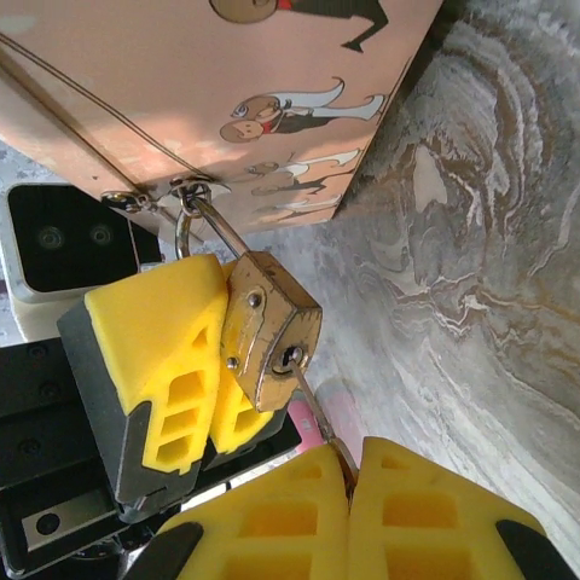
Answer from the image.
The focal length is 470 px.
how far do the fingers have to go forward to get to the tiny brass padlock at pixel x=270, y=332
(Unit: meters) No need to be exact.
0.02 meters
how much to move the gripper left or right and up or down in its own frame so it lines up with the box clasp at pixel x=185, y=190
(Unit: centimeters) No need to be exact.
Left by 5 centimeters / up by 4 centimeters
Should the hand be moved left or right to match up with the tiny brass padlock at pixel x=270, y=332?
Left
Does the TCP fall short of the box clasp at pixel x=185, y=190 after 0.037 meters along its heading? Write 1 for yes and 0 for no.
1
